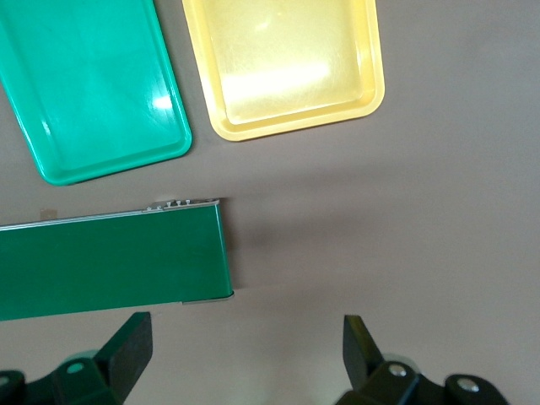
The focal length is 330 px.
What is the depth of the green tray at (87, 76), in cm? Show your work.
Physical size ≈ 24.9 cm
Edge pixels: (9, 98), (168, 58)
Size in pixels = √((168 − 9)² + (98 − 58)²) = 164 px
Depth = focal length × physical size / size in pixels = 330 × 24.9 / 164 = 50.1 cm
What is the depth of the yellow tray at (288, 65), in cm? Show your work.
Physical size ≈ 26.6 cm
Edge pixels: (199, 71), (379, 51)
Size in pixels = √((379 − 199)² + (71 − 51)²) = 181 px
Depth = focal length × physical size / size in pixels = 330 × 26.6 / 181 = 48.5 cm
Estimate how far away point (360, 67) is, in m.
0.497
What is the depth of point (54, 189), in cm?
54.7
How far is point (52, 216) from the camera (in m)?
0.557
